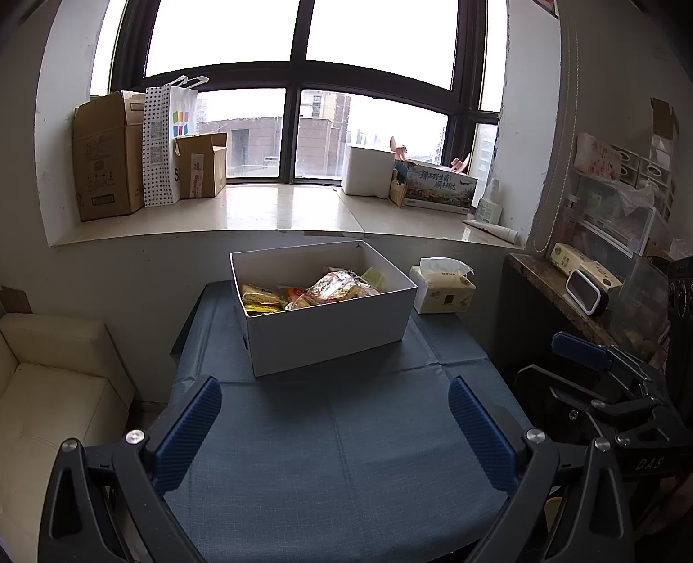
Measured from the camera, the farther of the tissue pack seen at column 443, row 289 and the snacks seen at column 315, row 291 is the tissue pack.
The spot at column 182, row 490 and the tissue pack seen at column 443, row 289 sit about 60 cm from each other.
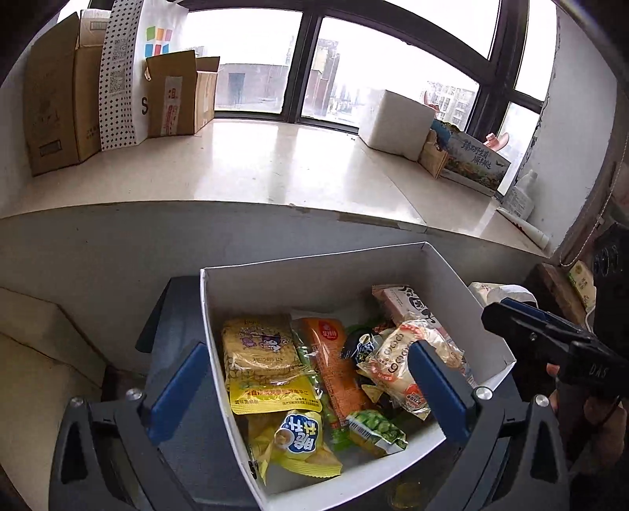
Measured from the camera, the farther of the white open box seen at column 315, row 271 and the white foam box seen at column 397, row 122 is the white foam box.
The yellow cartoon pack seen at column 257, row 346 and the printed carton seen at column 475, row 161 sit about 76 cm from each other.
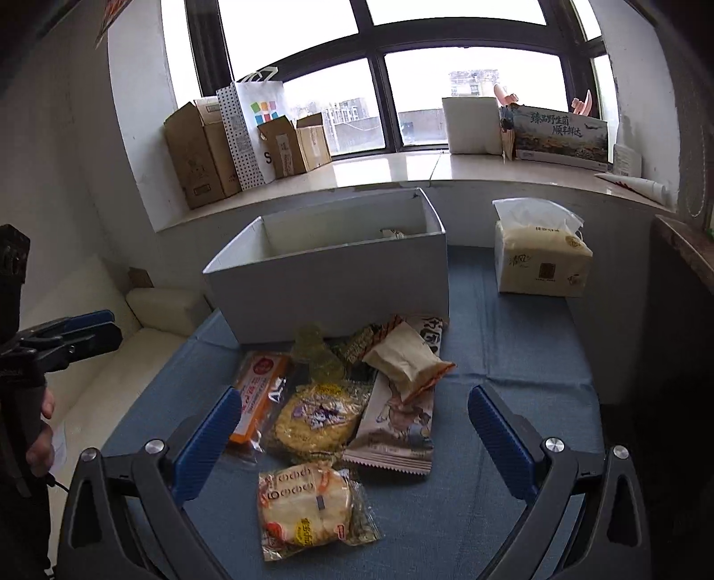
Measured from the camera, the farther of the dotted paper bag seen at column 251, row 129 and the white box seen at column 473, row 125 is the dotted paper bag.
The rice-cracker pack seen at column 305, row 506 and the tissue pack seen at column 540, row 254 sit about 37 cm from each other.
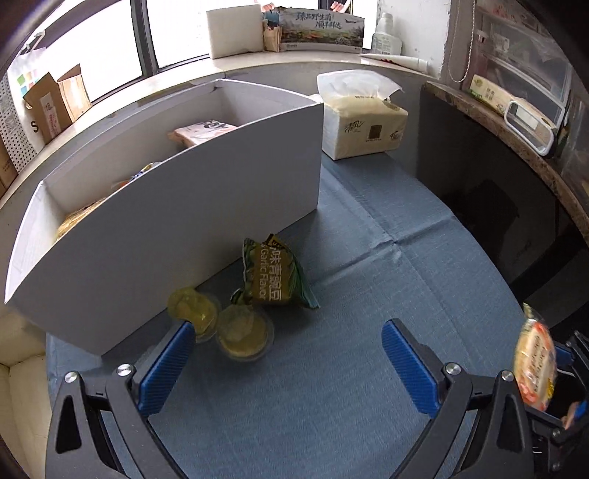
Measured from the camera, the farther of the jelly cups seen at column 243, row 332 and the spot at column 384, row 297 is the spot at column 384, row 297.
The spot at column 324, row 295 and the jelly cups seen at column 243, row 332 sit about 8 cm from each other.
